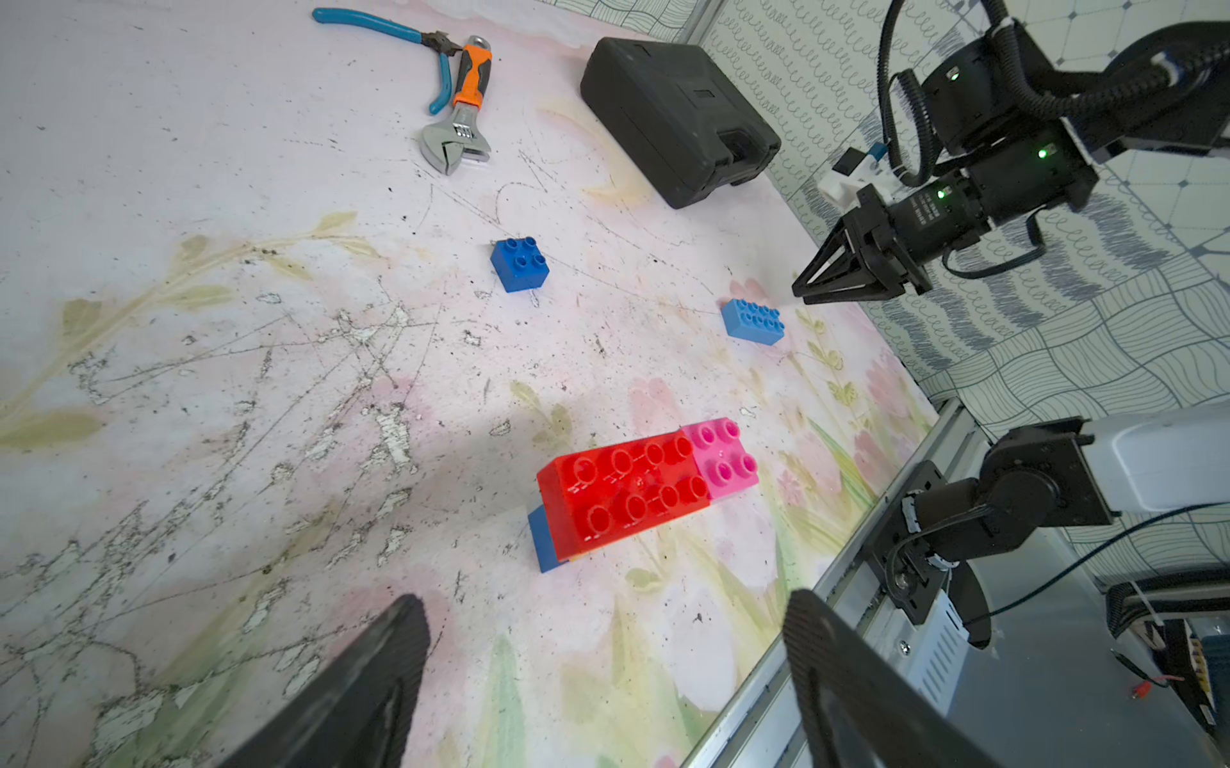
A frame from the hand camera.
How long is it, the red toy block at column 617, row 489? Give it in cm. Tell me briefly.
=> Around 6.5 cm long.
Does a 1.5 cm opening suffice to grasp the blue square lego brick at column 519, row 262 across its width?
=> no
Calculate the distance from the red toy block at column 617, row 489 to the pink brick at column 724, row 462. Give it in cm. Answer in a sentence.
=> It comes to 5.2 cm.
